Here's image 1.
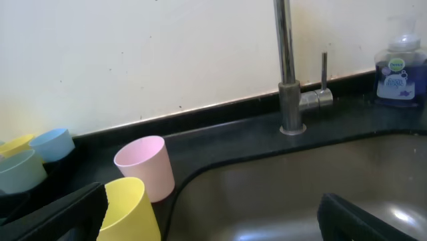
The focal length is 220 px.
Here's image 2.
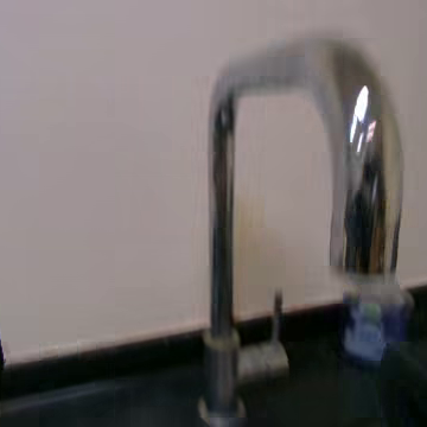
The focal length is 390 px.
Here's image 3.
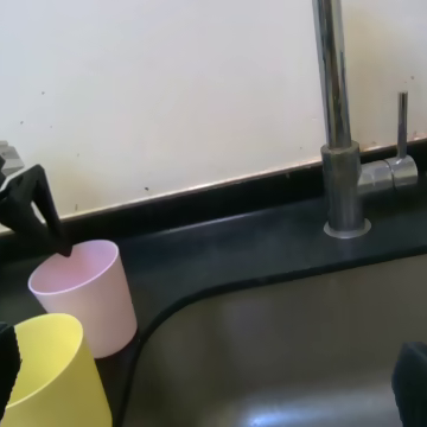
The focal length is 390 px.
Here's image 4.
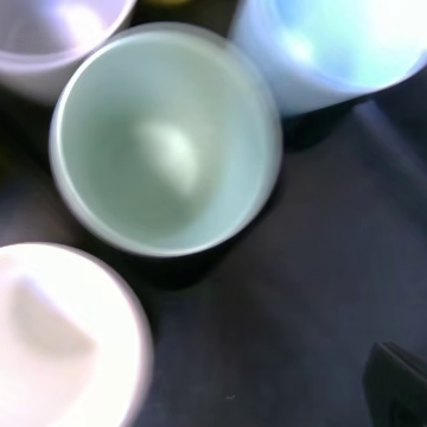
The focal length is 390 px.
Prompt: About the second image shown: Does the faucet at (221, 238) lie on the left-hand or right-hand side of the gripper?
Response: right

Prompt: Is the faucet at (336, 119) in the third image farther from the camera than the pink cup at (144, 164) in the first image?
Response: yes

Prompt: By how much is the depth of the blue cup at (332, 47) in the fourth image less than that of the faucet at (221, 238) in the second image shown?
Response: 22.1 cm

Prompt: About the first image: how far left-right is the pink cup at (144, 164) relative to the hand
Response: left by 10.1 cm

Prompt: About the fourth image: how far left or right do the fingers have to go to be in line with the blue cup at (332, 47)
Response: right by 6.2 cm

